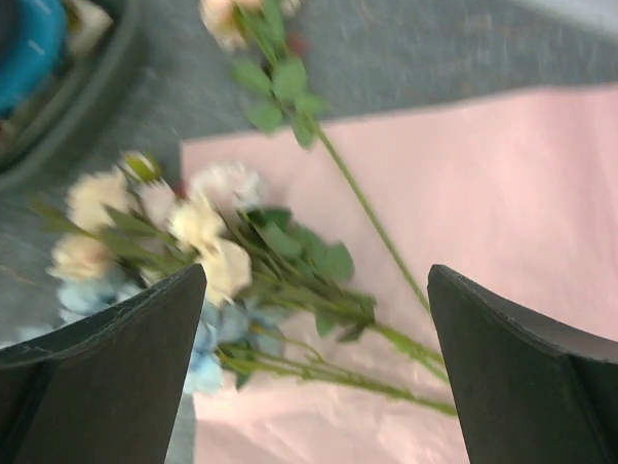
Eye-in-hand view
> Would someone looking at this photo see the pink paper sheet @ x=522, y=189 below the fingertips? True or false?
false
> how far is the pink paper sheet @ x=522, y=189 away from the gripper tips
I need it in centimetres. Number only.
31.6
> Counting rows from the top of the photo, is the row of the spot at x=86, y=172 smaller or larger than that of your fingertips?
smaller
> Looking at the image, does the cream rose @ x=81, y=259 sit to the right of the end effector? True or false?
false
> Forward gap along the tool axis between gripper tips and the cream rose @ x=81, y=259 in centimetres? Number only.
9.8
